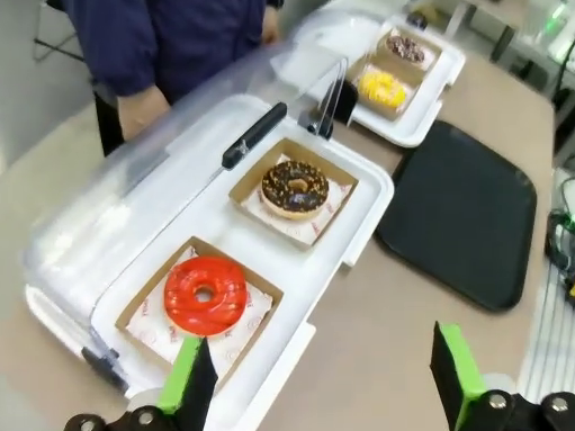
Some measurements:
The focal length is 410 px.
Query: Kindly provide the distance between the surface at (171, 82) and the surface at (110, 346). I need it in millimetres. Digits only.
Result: 439
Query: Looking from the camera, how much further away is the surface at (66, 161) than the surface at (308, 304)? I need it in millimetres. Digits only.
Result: 1085
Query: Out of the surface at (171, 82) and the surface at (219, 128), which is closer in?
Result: surface at (219, 128)
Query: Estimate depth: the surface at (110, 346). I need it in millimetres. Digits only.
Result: 396
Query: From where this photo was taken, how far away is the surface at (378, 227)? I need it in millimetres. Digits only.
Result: 568
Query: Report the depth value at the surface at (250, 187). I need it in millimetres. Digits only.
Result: 550
